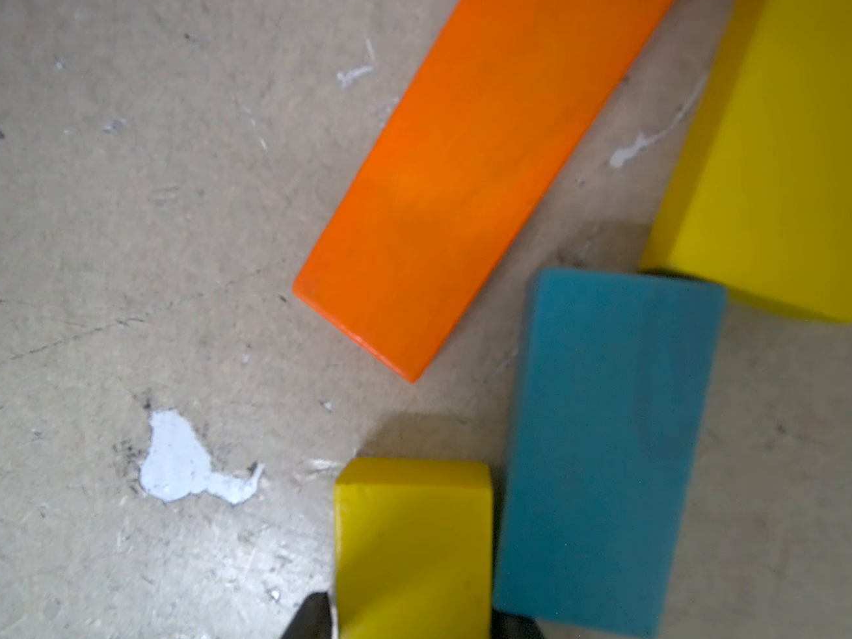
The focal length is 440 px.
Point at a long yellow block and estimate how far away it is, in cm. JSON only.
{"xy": [410, 508], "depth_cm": 8.2}
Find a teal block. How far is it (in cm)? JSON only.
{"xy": [618, 338], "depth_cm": 7.2}
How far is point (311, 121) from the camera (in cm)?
9.1
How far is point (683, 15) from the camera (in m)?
0.077
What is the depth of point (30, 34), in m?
0.097
